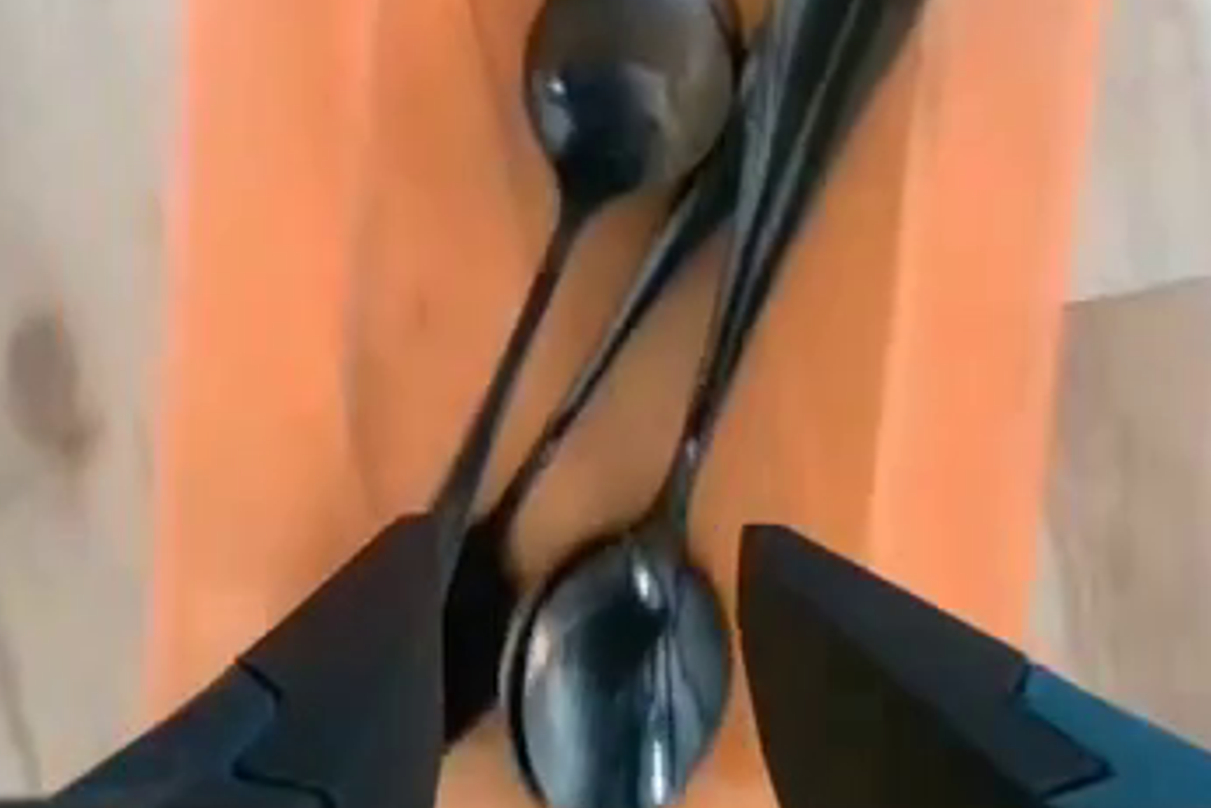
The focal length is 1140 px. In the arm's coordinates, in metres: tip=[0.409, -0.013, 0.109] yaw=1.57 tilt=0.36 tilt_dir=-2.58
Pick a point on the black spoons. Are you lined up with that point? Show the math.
Black spoons: pixel (729, 302)
Spot straight below the gripper: (682, 430)
Gap right in the image ≈ 0.009 m
Gap up in the image ≈ 0.025 m
Image right, in the arm's axes = (cos(yaw), sin(yaw)) = (cos(1.57), sin(1.57)) = (0.001, 1.000)
Image up, in the arm's axes = (-sin(yaw), cos(yaw)) = (-1.000, 0.001)
Move = gap right · image right + gap up · image up = 0.009 · (0.001, 1.000) + 0.025 · (-1.000, 0.001) = (-0.025, 0.009) m
Target = tip + move = (0.409, -0.013) + (-0.025, 0.009) = (0.384, -0.004) m
Length of the move = √((-0.025)² + 0.009²) = 0.027 m
Lined up (within 0.02 m)? 0.027 ≥ 0.02, so no
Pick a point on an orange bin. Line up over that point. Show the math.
Orange bin: pixel (288, 267)
Spot straight below the gripper: (682, 430)
Gap right in the image ≈ -0.081 m
Gap up in the image ≈ 0.032 m
Image right, in the arm's axes = (cos(yaw), sin(yaw)) = (cos(1.57), sin(1.57)) = (0.001, 1.000)
Image up, in the arm's axes = (-sin(yaw), cos(yaw)) = (-1.000, 0.001)
Move = gap right · image right + gap up · image up = -0.081 · (0.001, 1.000) + 0.032 · (-1.000, 0.001) = (-0.032, -0.081) m
Target = tip + move = (0.409, -0.013) + (-0.032, -0.081) = (0.377, -0.094) m
Length of the move = √((-0.032)² + (-0.081)²) = 0.087 m
Lined up to begin with (within 0.02 m)? 0.087 ≥ 0.02, so no
